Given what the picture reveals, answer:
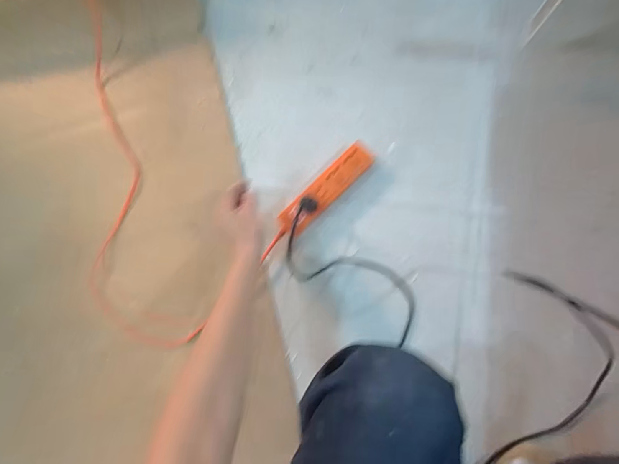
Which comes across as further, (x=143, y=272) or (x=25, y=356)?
(x=25, y=356)

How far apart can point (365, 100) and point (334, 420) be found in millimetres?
588

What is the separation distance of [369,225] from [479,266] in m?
0.212

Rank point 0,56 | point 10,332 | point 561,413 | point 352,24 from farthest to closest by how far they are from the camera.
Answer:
point 10,332 → point 0,56 → point 352,24 → point 561,413

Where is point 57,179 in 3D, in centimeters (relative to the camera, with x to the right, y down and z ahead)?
(-80.6, -16.9, 104.7)

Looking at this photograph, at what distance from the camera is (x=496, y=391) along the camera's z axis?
0.592 metres

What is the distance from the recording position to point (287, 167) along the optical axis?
0.685m

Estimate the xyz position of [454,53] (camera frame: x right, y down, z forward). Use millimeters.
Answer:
(290, -357, 653)

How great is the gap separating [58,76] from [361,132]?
0.922 metres

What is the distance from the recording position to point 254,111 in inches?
27.60

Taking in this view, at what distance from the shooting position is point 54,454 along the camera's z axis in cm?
104.0

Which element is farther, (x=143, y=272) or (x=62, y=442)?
(x=62, y=442)

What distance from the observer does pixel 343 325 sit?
0.624 m

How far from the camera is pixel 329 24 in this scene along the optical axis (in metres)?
0.686

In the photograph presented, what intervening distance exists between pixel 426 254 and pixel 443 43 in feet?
1.406

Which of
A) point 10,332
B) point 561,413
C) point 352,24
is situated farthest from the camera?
point 10,332

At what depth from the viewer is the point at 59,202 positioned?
1.061m

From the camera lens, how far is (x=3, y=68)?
0.860 metres

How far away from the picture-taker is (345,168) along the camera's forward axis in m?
0.634

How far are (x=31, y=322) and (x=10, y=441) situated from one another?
1.130 feet

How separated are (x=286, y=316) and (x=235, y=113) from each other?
0.443m

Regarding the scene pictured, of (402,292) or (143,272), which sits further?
(143,272)

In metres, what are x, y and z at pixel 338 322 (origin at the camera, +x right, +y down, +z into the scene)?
(0.055, 0.174, 0.627)
